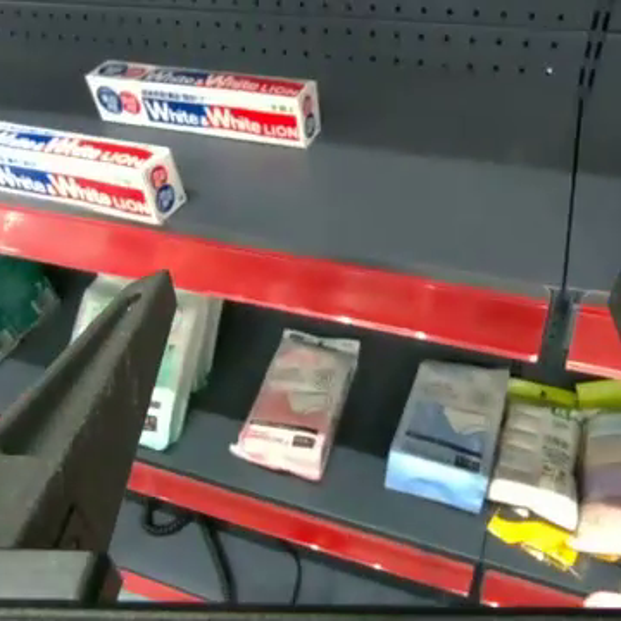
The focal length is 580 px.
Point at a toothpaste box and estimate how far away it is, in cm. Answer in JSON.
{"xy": [257, 109], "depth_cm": 46.2}
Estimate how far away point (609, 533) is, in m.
0.606
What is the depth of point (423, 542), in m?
0.653
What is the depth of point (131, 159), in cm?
37.7
